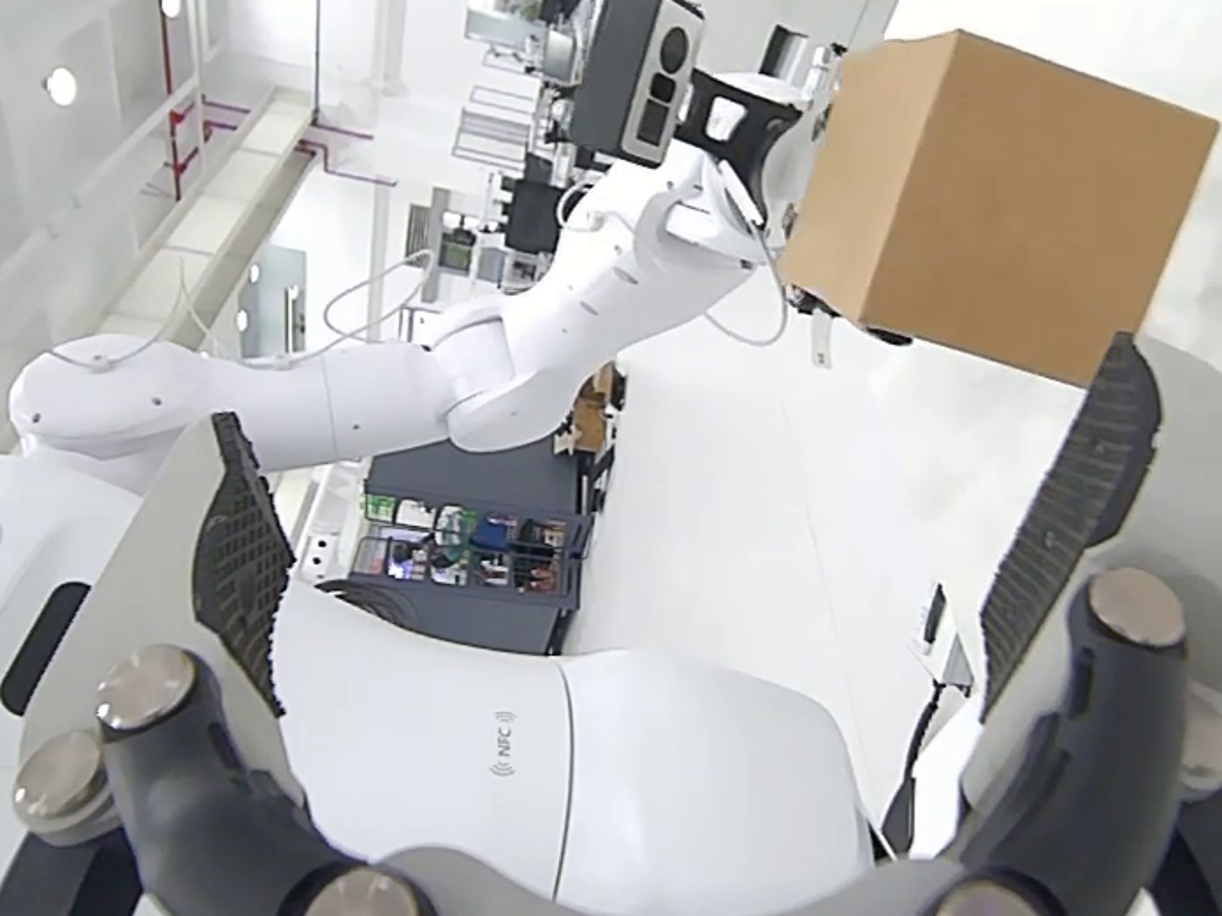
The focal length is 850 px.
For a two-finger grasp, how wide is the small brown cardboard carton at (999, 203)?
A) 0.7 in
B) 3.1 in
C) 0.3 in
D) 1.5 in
B)
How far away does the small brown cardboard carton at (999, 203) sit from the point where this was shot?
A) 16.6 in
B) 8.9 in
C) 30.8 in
B)
